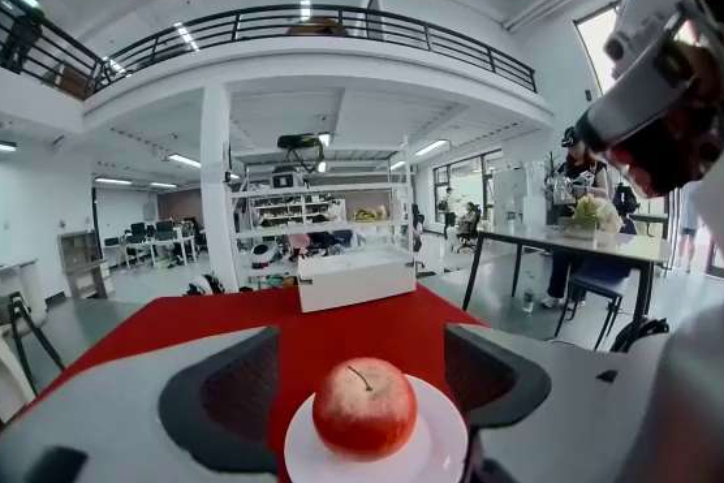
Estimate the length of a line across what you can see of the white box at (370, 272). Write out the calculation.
True size ≈ 24.0 cm
Edges: (300, 286), (413, 265)
Apparent size = √((413 - 300)² + (286 - 265)²) = 115 px
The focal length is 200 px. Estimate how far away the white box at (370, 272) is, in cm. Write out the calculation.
Depth = focal length × true size / apparent size = 200 × 24.0 / 115 = 41.7 cm
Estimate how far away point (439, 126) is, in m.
3.473
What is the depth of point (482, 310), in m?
1.469
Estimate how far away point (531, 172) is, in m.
3.165
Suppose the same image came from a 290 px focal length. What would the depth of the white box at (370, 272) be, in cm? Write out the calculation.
Depth = focal length × true size / apparent size = 290 × 24.0 / 115 = 60.5 cm
